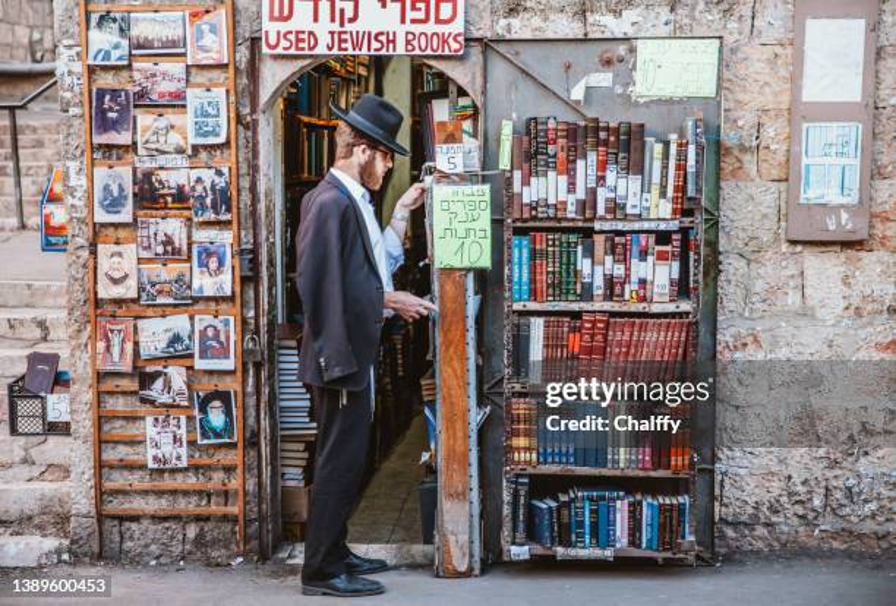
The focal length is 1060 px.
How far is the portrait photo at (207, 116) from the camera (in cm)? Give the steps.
Edge pixels: (206, 88), (206, 145)
Real size ~ 26.9 cm
Apparent size = 145 - 88 = 57 px
Distance from the camera = focal length * real size / apparent size = 1060 * 26.9 / 57 = 500.2 cm
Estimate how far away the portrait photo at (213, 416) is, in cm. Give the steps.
Edge pixels: (215, 389), (215, 444)
Real size ~ 26.4 cm
Apparent size = 444 - 389 = 55 px
Distance from the camera = focal length * real size / apparent size = 1060 * 26.4 / 55 = 508.8 cm
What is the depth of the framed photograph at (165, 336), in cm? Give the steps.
Edge pixels: (137, 336), (193, 336)
Real size ~ 27.0 cm
Apparent size = 193 - 137 = 56 px
Distance from the camera = focal length * real size / apparent size = 1060 * 27.0 / 56 = 511.1 cm
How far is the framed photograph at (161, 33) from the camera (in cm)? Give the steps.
Edge pixels: (129, 33), (186, 34)
Real size ~ 26.3 cm
Apparent size = sqrt((186 - 129)**2 + (34 - 33)**2) = 57 px
Distance from the camera = focal length * real size / apparent size = 1060 * 26.3 / 57 = 489.1 cm
